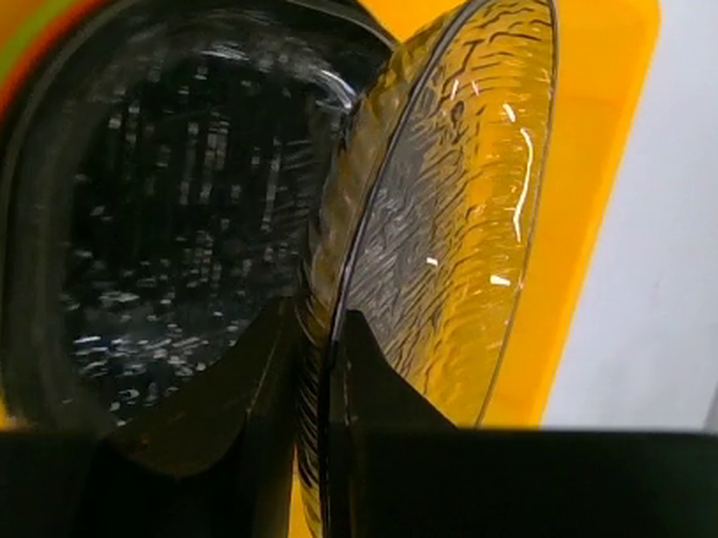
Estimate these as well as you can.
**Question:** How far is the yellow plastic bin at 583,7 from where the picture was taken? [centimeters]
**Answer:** Roughly 29.7 cm.

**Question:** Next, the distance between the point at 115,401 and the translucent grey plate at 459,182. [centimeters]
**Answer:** Roughly 10.8 cm.

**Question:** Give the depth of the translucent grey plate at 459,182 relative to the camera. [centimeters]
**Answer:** Roughly 18.8 cm.

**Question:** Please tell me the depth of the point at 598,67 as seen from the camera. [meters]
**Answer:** Roughly 0.316 m.

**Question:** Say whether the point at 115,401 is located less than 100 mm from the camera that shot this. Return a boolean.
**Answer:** False

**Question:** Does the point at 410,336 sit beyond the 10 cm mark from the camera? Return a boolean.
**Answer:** True

